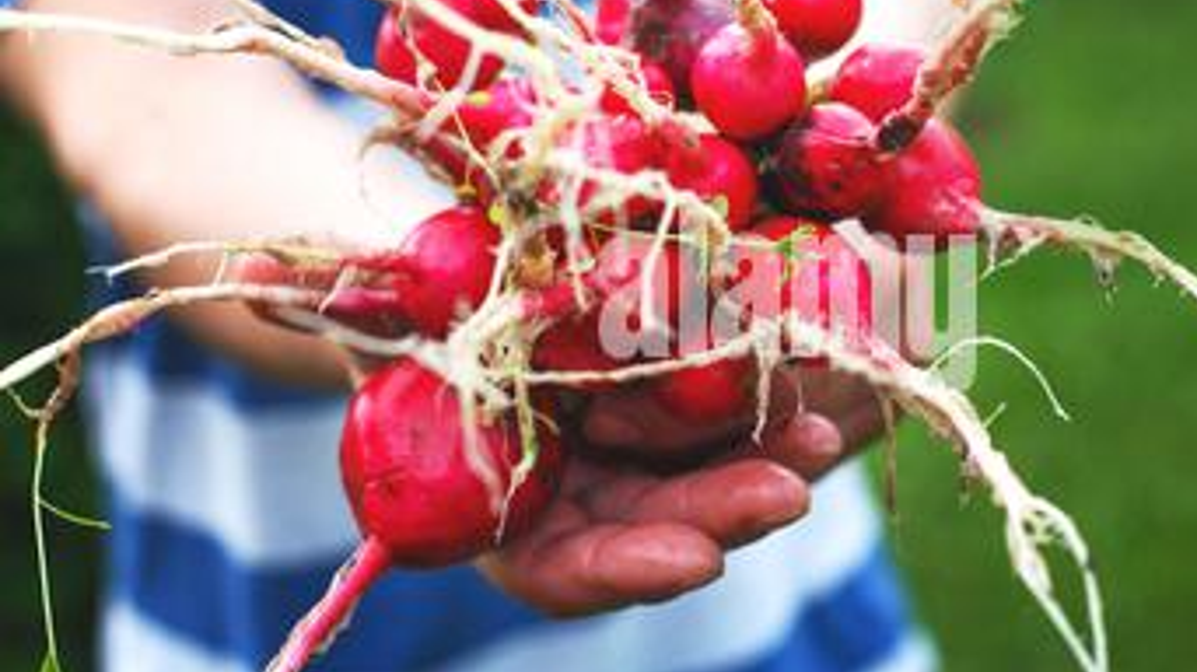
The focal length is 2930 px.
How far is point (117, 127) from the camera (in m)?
0.60
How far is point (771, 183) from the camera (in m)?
0.54
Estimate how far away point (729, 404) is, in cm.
52.6
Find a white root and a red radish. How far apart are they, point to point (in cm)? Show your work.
White root: pixel (1016, 512), depth ≈ 48.9 cm
Red radish: pixel (435, 470), depth ≈ 51.8 cm
Gap in the image plane ≈ 10.0 cm
Depth gap = 51.8 − 48.9 = 2.9 cm
Distance = √(gap in the image plane² + depth gap²) = √(10.0² + 2.9²) = 10.4 cm
